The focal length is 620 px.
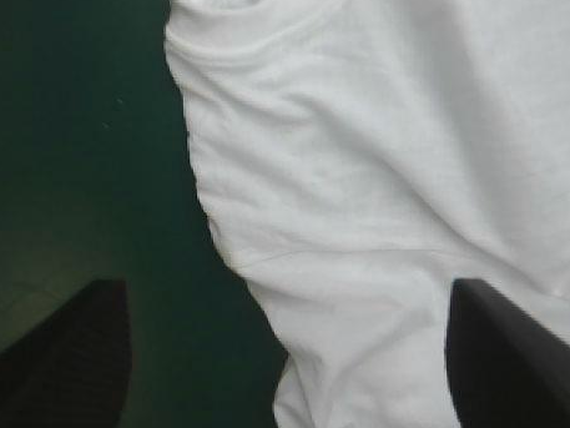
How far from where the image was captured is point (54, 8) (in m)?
0.289

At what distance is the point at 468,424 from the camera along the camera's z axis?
112 mm

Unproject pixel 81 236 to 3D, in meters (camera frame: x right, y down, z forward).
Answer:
(-0.096, 0.010, 0.293)

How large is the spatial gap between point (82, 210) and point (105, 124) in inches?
1.65

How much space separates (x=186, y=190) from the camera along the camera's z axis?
292mm

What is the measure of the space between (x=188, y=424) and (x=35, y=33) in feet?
0.652

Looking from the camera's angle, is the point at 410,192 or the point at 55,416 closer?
the point at 55,416

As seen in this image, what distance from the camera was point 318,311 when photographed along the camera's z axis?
0.948 feet

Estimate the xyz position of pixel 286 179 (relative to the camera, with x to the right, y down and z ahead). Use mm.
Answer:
(1, -16, 286)

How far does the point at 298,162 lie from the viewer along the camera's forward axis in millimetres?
285

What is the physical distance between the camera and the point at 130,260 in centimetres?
29.4

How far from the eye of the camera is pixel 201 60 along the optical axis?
282mm

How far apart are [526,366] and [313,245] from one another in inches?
7.95

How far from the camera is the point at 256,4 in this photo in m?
0.280

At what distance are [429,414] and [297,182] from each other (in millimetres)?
122

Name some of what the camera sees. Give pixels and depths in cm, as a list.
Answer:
- T-shirt (392, 141): 28.4 cm
